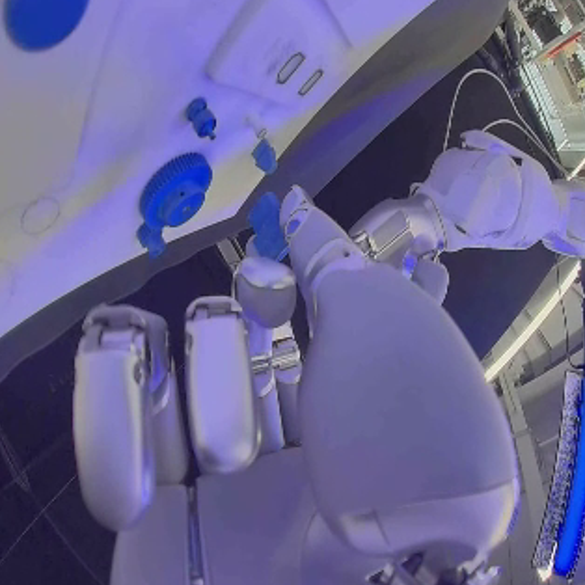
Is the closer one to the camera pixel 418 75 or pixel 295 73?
pixel 295 73

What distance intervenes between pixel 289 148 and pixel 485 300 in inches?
51.14

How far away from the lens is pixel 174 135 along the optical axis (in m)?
0.147

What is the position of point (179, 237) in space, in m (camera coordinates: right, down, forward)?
(-0.141, -0.054, 0.297)

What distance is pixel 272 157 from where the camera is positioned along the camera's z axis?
256 millimetres

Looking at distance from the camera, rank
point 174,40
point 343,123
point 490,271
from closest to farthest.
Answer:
point 174,40 < point 343,123 < point 490,271

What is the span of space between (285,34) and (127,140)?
0.107m

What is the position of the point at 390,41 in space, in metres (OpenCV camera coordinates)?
(0.096, -0.214, 0.203)

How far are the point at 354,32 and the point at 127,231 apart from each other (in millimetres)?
229

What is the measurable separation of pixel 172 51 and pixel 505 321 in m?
1.613

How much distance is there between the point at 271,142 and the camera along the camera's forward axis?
26.6 cm

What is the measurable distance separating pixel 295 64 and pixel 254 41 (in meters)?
0.052

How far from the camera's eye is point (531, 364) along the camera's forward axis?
2.324 m

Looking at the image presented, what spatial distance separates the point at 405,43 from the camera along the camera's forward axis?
0.225 metres

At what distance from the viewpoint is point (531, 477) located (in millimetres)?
1366

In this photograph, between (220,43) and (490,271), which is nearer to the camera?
(220,43)

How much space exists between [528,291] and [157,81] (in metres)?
1.672

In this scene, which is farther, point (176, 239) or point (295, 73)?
point (176, 239)

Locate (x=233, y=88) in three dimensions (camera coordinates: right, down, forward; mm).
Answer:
(-43, -111, 150)

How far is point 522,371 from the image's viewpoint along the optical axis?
2.384 meters

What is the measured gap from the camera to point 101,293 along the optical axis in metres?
0.228

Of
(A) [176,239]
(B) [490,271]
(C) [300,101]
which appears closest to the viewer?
(C) [300,101]

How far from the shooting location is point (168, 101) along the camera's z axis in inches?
4.71
